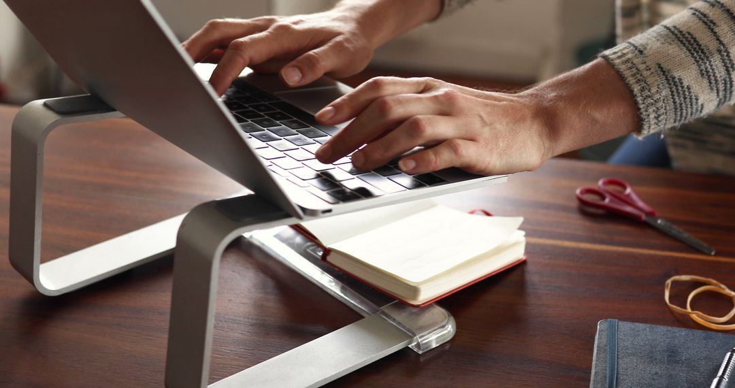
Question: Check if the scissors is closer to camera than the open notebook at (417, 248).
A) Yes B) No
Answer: B

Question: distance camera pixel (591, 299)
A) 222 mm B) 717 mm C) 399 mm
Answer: B

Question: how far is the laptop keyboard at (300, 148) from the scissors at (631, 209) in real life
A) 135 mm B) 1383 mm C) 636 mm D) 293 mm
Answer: D

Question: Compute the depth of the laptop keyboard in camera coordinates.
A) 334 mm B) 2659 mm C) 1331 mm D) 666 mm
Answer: D

